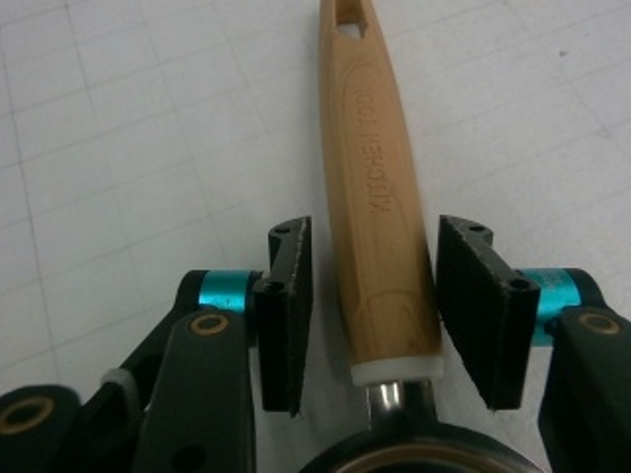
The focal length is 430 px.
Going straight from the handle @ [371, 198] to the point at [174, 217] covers six centimetres.
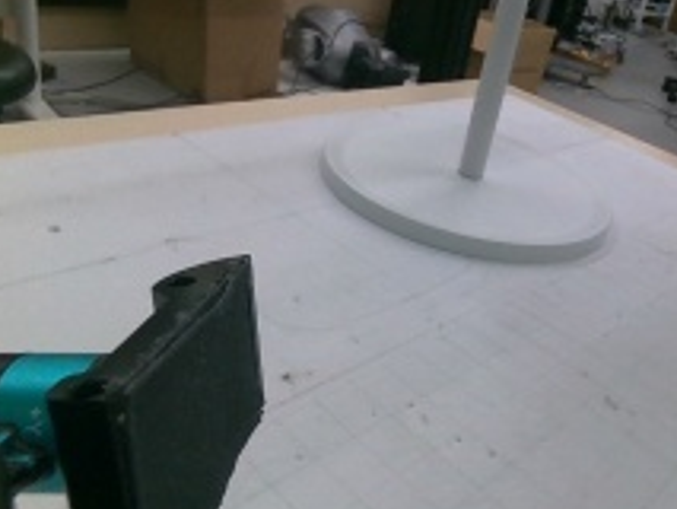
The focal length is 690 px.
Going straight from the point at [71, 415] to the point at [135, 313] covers twenty-six centimetres.
